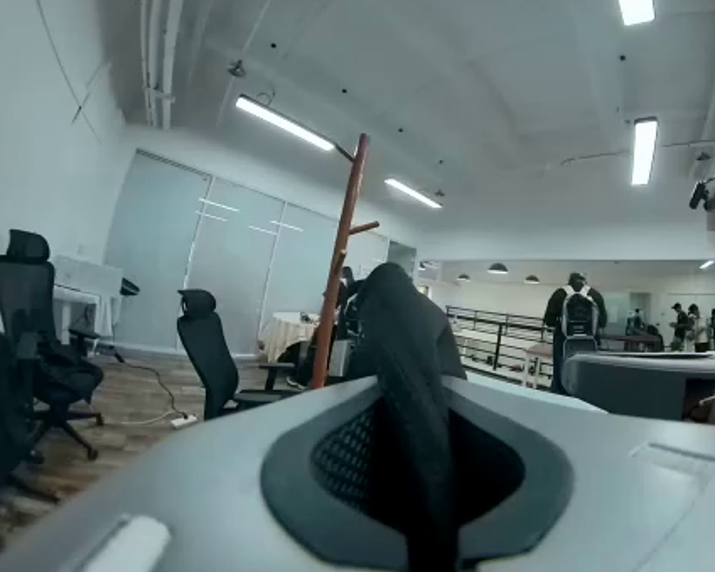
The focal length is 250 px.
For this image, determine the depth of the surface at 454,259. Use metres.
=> 4.76 m.
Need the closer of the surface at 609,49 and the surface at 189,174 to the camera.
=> The surface at 609,49.
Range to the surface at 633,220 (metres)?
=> 2.34 m.
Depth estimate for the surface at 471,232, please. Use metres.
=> 4.50 m.
